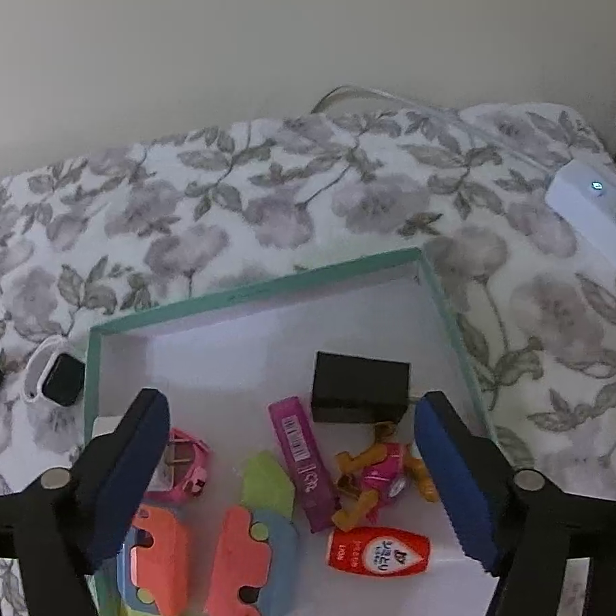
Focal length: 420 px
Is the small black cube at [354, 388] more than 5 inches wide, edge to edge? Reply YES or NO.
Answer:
NO
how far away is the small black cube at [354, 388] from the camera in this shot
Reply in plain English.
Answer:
About 8.2 inches from the camera.
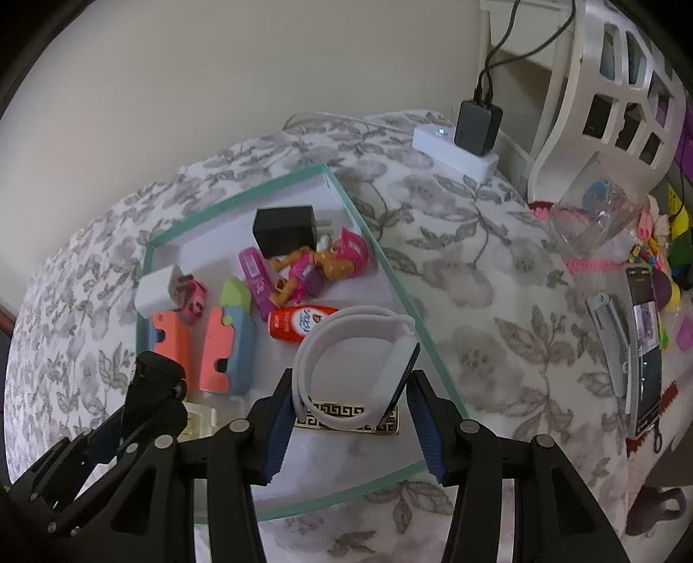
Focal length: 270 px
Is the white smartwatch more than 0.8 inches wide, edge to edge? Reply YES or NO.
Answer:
YES
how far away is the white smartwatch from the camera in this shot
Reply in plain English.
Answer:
About 4.7 inches from the camera.
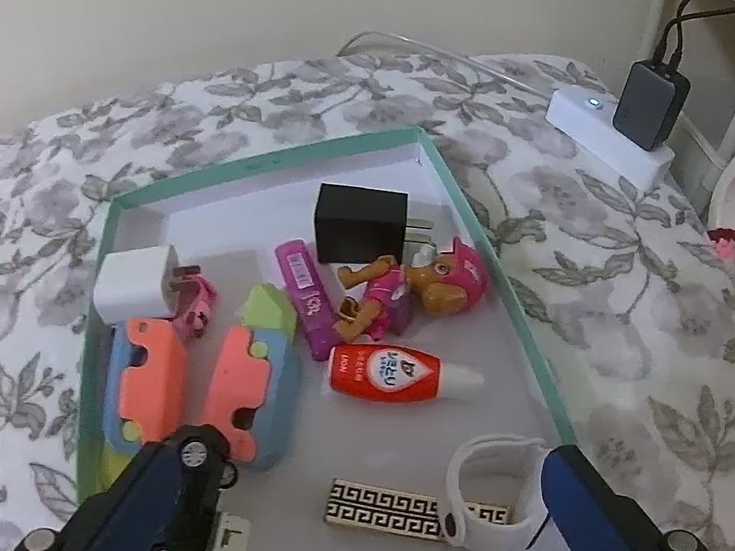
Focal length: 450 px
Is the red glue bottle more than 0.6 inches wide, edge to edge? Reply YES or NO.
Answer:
YES
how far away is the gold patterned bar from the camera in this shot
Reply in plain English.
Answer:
About 7.1 inches from the camera.
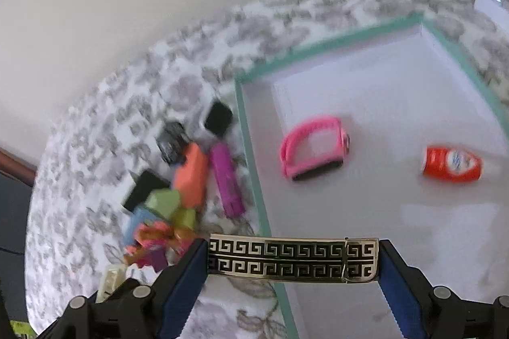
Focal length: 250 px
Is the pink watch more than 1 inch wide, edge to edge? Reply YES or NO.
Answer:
YES
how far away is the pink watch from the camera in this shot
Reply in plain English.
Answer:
About 7.9 inches from the camera.
